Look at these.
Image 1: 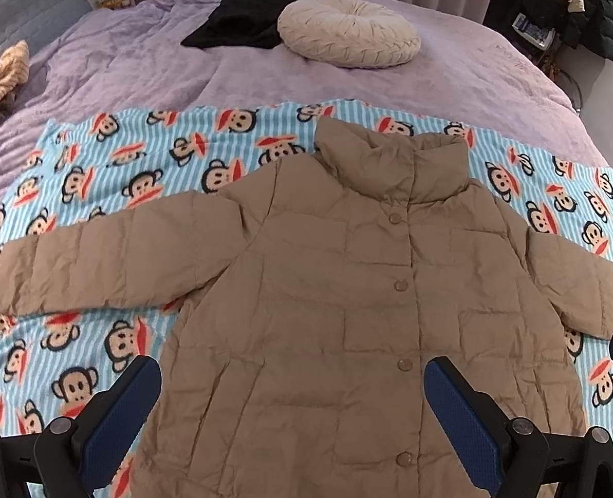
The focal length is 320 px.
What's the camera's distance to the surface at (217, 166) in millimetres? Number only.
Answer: 504
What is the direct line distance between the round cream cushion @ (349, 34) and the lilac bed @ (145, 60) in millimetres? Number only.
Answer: 591
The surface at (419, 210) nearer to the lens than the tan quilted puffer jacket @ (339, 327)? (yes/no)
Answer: no
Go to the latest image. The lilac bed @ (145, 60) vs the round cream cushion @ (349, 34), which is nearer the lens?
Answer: round cream cushion
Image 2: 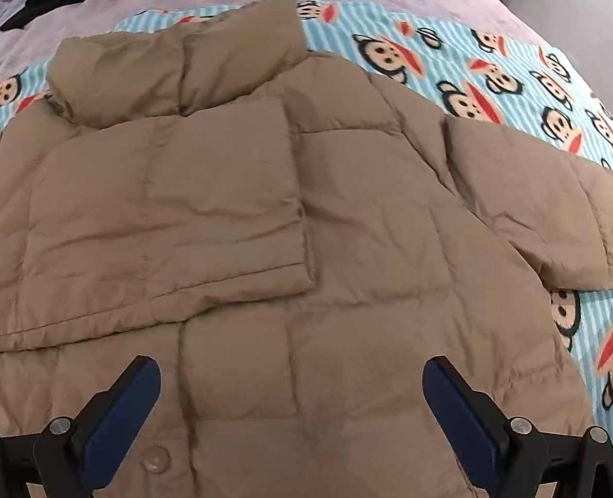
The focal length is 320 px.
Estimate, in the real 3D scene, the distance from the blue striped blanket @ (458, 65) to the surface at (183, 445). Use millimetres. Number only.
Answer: 459
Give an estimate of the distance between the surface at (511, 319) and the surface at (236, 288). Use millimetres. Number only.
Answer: 172
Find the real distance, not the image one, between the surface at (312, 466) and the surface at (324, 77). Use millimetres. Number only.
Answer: 262
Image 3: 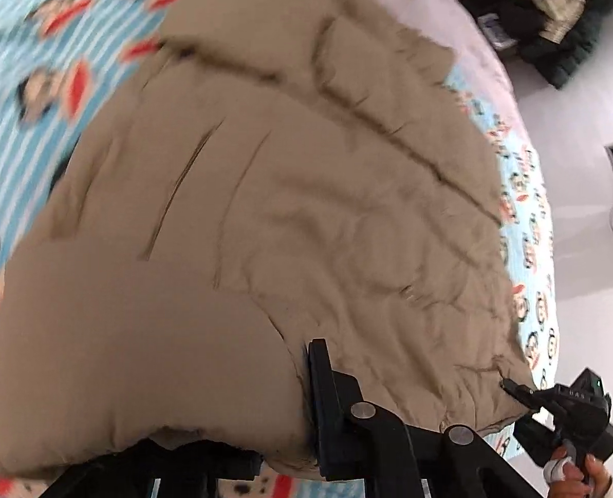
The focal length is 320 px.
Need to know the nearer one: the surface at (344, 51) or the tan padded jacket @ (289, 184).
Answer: tan padded jacket @ (289, 184)
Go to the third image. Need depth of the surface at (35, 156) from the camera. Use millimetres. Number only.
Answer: 154
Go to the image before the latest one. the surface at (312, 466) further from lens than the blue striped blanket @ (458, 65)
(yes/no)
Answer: no
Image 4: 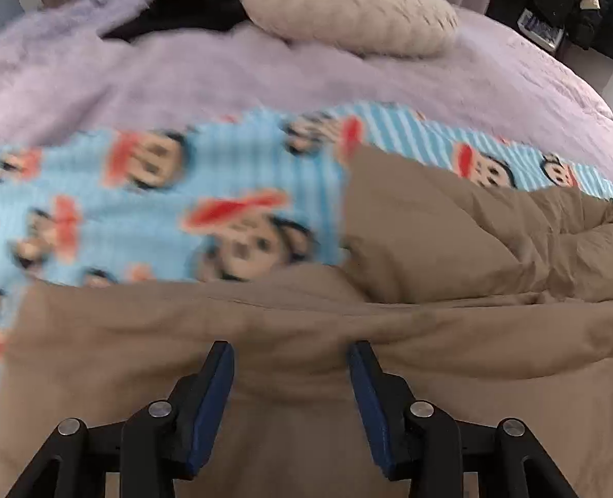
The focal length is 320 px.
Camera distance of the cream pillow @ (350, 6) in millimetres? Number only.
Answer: 325
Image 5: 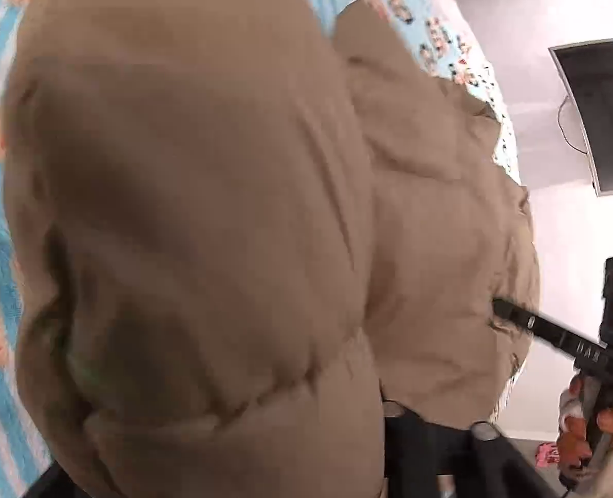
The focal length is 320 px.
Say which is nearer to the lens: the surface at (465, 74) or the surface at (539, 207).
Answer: surface at (465, 74)
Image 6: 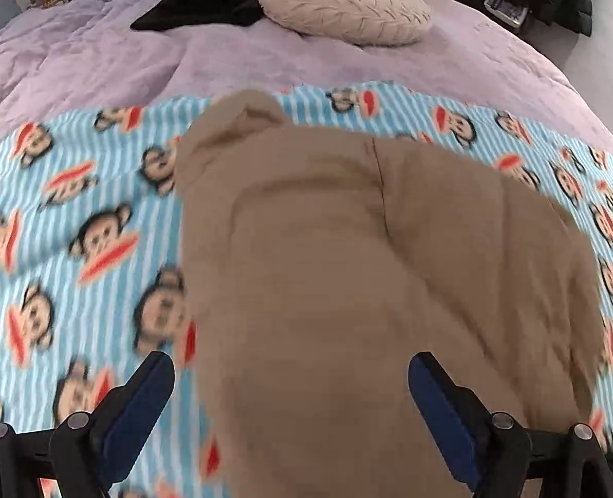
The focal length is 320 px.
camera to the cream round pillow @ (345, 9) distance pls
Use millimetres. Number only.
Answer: 440
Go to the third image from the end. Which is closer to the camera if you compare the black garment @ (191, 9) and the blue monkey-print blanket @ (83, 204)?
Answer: blue monkey-print blanket
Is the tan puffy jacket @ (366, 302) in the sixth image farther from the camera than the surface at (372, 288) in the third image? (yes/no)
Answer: no
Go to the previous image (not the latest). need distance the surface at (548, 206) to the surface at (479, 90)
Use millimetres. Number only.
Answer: 990
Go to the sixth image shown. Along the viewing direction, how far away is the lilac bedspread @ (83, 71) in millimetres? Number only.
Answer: 436
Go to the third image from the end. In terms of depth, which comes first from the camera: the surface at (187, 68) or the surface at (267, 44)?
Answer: surface at (187, 68)
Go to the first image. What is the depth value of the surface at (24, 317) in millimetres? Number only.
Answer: 347
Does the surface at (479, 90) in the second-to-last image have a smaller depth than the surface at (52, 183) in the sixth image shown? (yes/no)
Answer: no
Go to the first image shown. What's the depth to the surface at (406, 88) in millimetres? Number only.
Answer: 644
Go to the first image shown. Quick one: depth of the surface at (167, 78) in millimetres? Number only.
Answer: 668
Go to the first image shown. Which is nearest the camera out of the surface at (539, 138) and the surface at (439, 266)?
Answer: surface at (439, 266)
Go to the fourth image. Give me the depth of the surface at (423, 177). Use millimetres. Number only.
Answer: 177
